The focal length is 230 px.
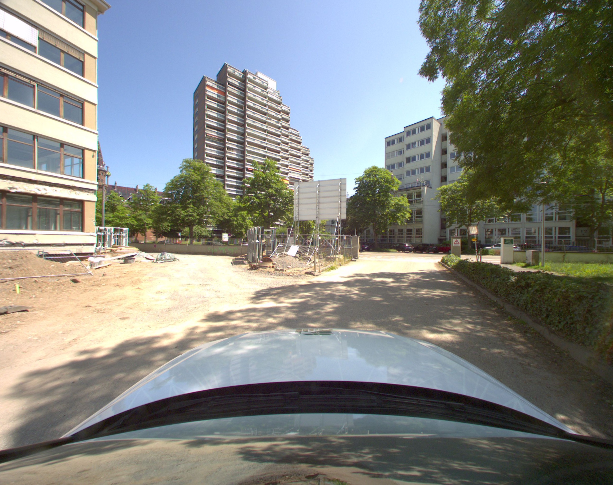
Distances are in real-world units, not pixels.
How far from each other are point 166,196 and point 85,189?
1159 centimetres

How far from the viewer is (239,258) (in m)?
20.0

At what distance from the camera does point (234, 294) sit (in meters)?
7.14

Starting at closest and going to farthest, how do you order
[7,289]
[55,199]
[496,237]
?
1. [7,289]
2. [55,199]
3. [496,237]

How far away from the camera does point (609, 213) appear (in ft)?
98.7

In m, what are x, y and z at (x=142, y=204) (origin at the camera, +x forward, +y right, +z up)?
(37.68, -27.70, 5.89)

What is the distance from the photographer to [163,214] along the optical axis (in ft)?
98.5

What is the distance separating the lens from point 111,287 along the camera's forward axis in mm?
7603

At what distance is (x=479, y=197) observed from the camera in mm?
8702

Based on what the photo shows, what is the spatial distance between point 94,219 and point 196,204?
17509 mm

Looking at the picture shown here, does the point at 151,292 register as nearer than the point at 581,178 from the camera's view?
Yes

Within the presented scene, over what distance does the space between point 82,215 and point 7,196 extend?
12.7 ft

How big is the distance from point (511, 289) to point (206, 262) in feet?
58.3

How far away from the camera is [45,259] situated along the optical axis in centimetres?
988

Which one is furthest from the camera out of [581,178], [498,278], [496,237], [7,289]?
[496,237]

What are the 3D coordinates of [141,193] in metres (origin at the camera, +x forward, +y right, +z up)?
(35.57, -26.25, 7.33)

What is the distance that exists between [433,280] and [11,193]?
2605cm

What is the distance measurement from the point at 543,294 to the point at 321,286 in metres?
5.72

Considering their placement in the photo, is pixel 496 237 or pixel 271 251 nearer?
pixel 271 251

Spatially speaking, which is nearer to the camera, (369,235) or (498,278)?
(498,278)

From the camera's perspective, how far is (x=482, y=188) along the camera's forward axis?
6.38 m

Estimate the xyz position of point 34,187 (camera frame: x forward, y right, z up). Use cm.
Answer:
(1606, -1936, 370)

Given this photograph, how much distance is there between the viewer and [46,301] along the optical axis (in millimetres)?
5794
